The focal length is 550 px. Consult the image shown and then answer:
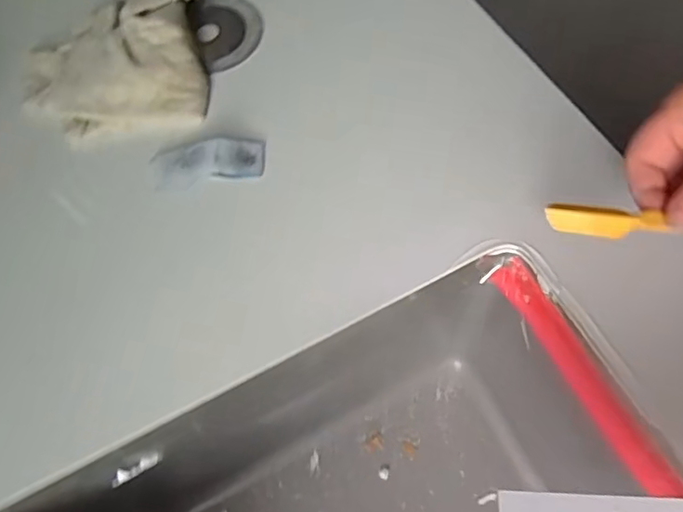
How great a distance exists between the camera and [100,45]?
17.24 inches

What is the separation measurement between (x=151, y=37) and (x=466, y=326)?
0.37 metres

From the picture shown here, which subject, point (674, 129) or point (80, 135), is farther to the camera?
point (80, 135)

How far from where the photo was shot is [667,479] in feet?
1.05

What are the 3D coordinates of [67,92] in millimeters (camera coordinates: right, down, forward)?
(-215, -128, 431)

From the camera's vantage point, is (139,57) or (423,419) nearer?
(139,57)

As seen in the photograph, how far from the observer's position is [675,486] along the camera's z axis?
316 millimetres

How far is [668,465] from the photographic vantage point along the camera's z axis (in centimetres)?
31.9

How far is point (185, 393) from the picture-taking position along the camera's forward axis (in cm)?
53.2

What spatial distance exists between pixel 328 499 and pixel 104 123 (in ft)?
1.23

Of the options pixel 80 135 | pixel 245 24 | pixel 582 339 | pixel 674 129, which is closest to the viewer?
pixel 674 129

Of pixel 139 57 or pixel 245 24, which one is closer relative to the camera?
pixel 139 57

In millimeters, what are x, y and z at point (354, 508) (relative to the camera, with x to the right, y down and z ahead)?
(12, 228, 496)

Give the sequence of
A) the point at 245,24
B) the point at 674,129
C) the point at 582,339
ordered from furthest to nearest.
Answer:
the point at 245,24
the point at 582,339
the point at 674,129

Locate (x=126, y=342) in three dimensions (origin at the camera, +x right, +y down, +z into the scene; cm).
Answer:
(-20.1, 8.1, 51.7)

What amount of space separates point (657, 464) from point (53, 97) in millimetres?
497

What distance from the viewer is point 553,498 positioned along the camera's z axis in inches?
8.57

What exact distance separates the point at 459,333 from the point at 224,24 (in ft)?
1.17

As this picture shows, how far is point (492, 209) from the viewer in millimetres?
403

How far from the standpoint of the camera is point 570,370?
362mm

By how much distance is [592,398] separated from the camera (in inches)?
13.90

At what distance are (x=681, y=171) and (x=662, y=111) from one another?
37 mm

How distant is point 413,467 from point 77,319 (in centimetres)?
33.4
